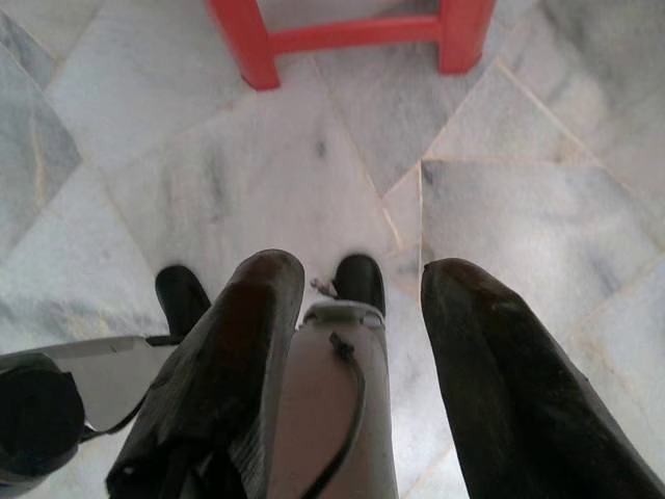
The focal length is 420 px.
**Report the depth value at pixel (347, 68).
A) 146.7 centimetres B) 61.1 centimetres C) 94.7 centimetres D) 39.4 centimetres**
B)

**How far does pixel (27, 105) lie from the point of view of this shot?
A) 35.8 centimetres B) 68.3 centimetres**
B)

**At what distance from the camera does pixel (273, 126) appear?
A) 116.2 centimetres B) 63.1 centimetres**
B)

